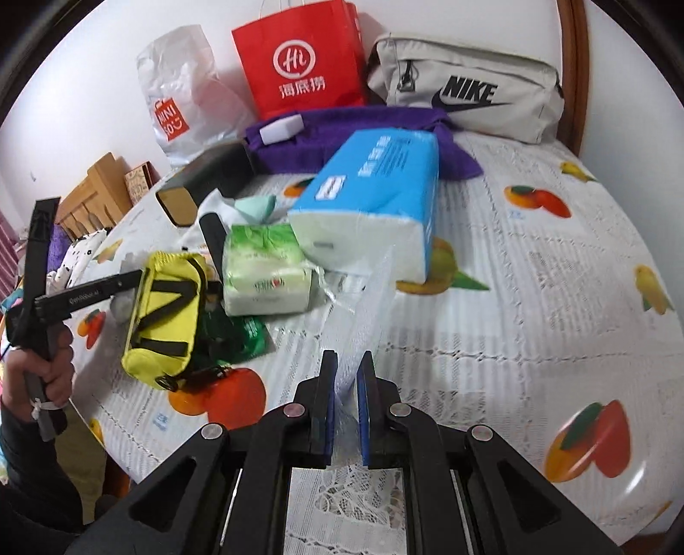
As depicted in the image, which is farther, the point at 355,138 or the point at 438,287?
the point at 355,138

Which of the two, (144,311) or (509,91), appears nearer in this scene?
(144,311)

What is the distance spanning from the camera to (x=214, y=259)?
0.648 ft

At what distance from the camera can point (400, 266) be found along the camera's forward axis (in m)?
0.171

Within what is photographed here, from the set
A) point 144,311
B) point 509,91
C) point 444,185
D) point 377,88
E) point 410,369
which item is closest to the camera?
point 410,369

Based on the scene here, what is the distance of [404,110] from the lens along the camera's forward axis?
0.383 metres

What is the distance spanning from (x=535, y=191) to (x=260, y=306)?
0.994 ft

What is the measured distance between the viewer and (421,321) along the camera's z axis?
15.6 centimetres

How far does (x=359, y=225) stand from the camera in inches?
6.08

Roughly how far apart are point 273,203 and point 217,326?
0.143 metres

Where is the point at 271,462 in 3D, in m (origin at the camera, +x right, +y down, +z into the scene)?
(-0.017, 0.044, 0.050)

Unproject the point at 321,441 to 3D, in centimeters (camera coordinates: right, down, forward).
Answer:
(-0.6, 4.5, 6.2)

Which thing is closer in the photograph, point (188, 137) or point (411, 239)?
point (411, 239)

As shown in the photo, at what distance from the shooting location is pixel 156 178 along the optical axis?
75.1 cm

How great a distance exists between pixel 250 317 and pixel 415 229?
118 millimetres

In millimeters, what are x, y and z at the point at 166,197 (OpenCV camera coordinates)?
(-219, -102, 267)

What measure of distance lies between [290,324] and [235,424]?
0.246 ft

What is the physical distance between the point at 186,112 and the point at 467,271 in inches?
22.39

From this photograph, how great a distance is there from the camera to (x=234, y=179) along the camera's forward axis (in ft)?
1.012

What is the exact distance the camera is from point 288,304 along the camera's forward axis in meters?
0.164

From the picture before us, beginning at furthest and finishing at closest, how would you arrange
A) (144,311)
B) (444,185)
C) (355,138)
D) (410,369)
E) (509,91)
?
(509,91) > (444,185) > (355,138) > (144,311) > (410,369)

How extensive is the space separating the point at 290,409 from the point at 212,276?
0.146m

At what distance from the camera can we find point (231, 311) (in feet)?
0.516
